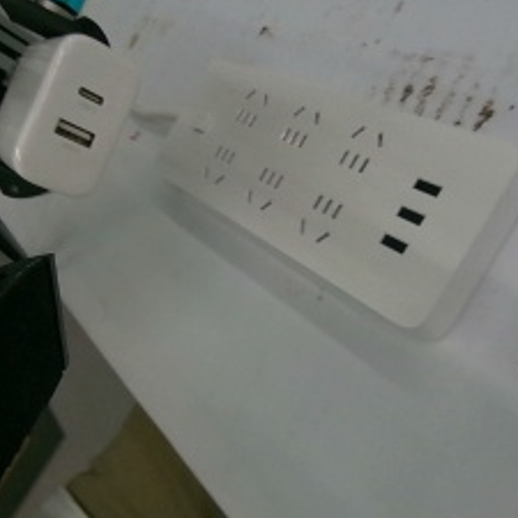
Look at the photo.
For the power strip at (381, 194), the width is 84 mm.
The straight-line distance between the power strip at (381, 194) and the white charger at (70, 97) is 141 mm.
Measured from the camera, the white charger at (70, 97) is 148 mm away.
